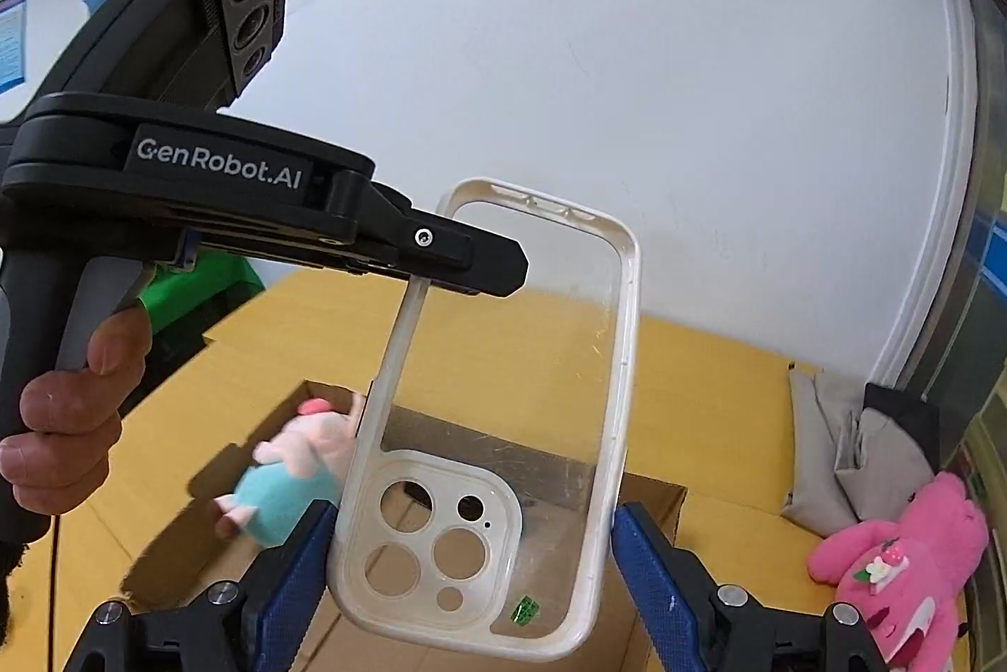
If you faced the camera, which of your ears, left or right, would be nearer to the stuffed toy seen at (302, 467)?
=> right
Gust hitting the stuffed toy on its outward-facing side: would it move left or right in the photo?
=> right
